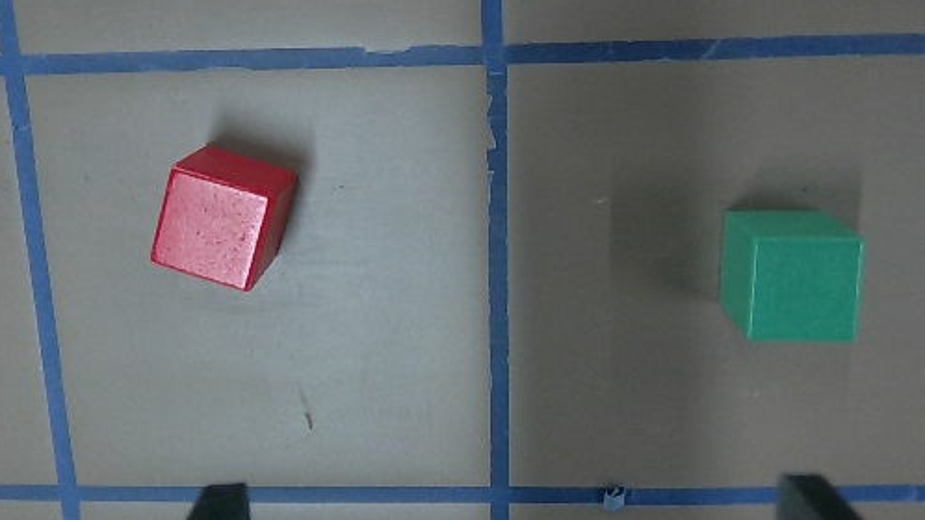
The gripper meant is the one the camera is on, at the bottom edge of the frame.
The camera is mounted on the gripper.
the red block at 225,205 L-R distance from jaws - 111 mm left
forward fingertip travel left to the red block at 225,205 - 232 mm
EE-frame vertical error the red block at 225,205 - 24 mm up
